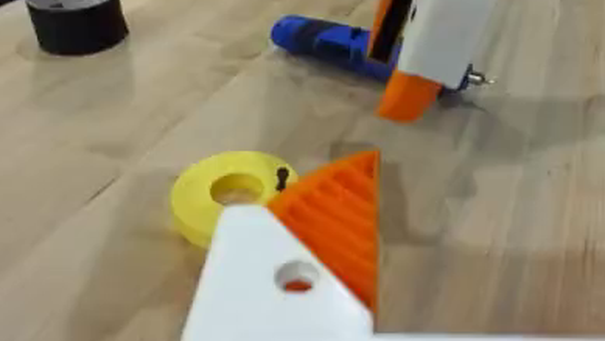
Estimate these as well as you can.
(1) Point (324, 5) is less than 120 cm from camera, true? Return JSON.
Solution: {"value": true}
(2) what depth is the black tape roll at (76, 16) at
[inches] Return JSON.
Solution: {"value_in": 22.4}
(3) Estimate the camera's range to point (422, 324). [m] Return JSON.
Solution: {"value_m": 0.334}
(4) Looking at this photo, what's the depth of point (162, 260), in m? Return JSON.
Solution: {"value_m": 0.377}
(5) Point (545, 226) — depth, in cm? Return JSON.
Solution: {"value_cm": 39.2}
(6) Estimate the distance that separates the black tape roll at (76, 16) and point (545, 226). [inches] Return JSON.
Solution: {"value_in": 18.4}
